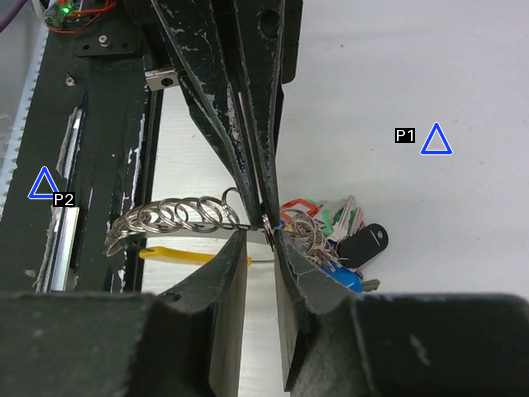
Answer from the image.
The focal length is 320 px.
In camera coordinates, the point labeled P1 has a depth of 11 inches.
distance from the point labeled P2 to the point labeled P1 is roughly 14 inches
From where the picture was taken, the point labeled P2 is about 11 inches away.
